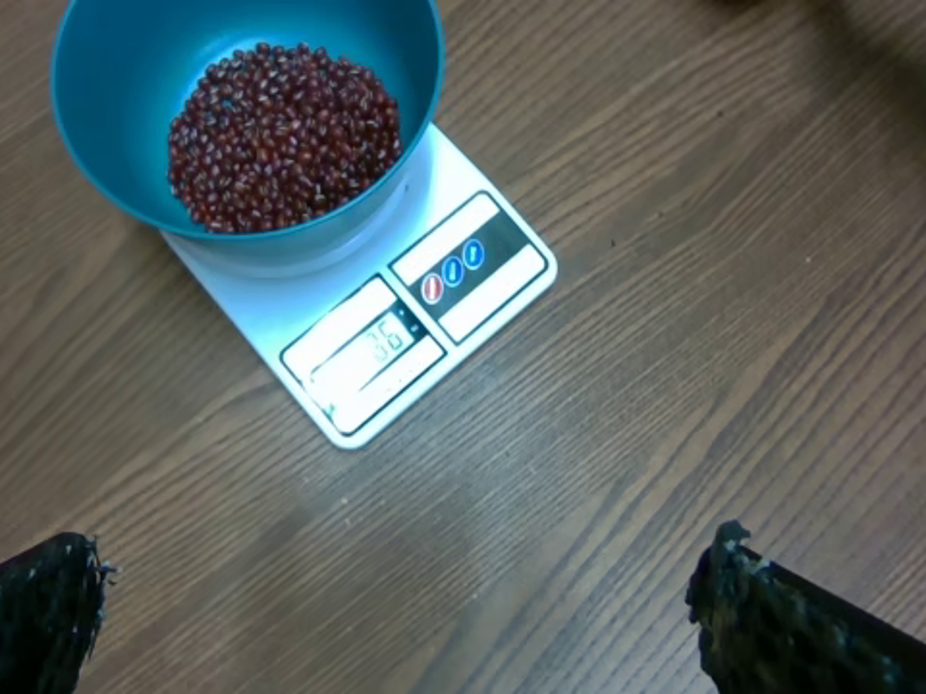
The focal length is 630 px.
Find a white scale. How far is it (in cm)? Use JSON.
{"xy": [361, 311], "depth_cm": 32.5}
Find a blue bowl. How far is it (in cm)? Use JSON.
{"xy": [139, 47], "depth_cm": 30.6}
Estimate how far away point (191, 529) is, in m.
0.32
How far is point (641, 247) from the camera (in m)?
0.35
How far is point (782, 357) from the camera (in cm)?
33.7
